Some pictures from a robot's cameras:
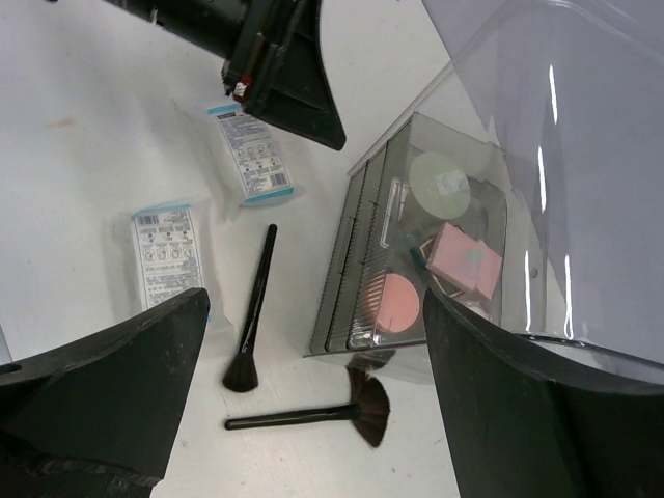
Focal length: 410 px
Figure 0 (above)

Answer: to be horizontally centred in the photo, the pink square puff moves left.
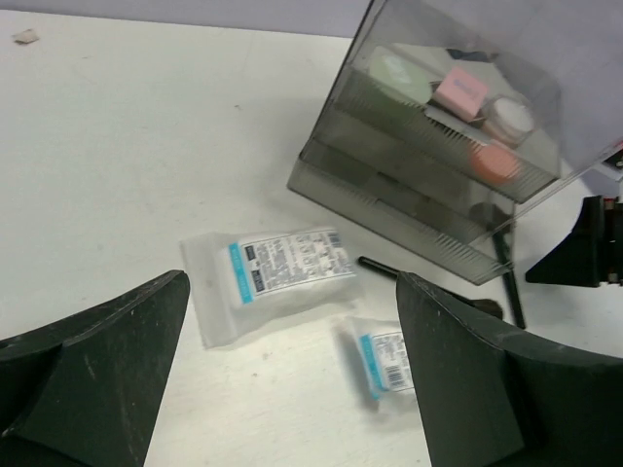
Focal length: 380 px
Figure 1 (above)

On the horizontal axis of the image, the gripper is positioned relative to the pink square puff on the left.
